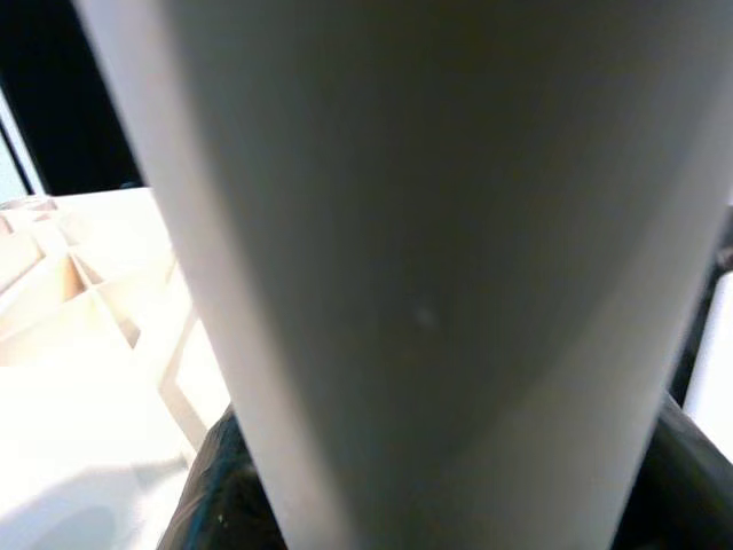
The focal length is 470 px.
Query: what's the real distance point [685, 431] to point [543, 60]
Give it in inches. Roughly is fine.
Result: 2 inches
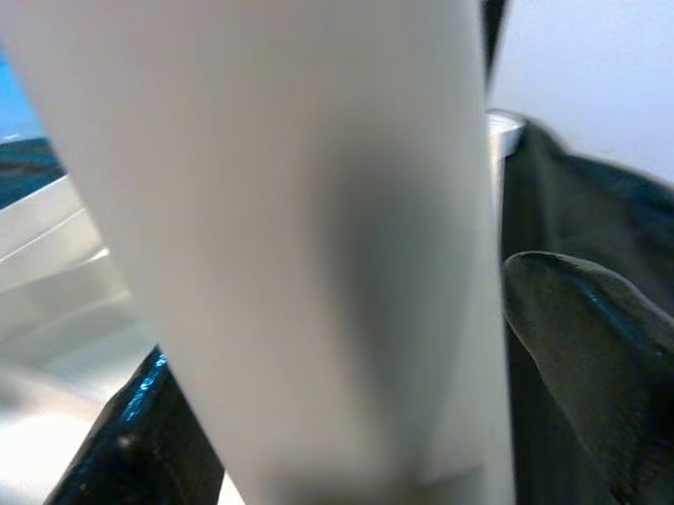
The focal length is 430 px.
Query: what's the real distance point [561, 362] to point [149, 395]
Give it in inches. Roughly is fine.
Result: 3 inches
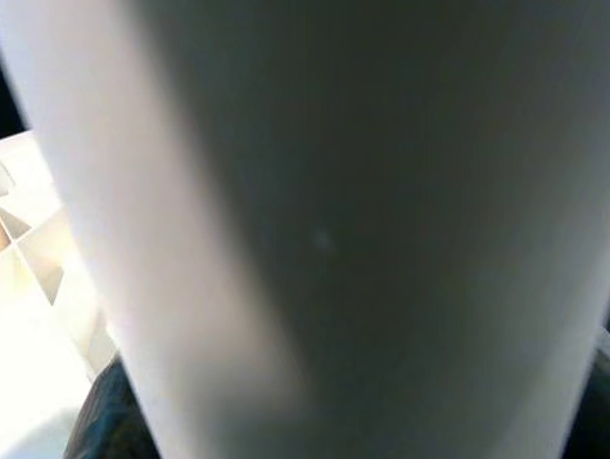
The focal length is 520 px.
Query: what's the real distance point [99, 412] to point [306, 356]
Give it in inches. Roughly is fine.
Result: 1 inch
